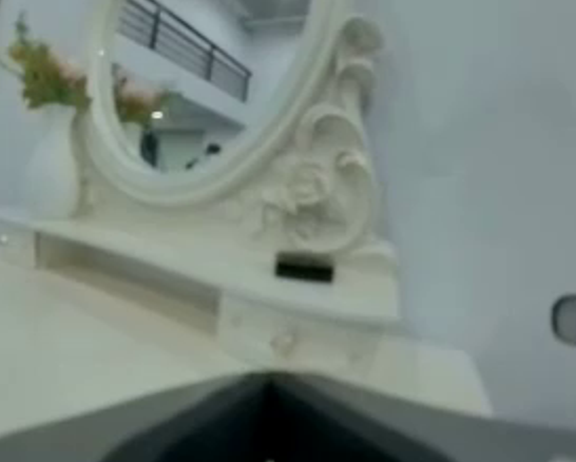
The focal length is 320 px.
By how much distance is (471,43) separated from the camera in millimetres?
379

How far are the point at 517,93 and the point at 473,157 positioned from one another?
0.371 feet

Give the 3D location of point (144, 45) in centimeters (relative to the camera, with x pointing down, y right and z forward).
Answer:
(-40.4, -30.8, 58.5)

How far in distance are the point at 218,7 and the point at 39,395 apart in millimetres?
648

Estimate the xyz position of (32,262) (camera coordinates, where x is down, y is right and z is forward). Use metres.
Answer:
(0.061, -0.451, 0.466)

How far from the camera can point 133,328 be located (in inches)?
13.97

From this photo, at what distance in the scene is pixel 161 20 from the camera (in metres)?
0.552

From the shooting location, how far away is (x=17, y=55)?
37.7 cm

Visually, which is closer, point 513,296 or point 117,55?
point 513,296

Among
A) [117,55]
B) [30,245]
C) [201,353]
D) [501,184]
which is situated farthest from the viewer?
[117,55]

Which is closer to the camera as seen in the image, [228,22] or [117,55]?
[228,22]

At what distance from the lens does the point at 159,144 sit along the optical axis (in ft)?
2.034

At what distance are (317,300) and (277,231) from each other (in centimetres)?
15.4

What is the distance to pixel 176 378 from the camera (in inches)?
10.84

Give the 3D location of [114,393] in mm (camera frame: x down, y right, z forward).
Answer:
(141, -145, 234)

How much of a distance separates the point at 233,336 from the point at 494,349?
0.362 m

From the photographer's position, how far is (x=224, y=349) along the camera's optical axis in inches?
13.38

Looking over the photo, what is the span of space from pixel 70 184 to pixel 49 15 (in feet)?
2.115

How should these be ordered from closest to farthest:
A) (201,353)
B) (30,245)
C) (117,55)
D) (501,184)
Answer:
(201,353)
(501,184)
(30,245)
(117,55)

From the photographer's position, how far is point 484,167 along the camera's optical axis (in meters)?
0.392

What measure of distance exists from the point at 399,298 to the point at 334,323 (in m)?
0.186

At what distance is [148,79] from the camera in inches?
24.04
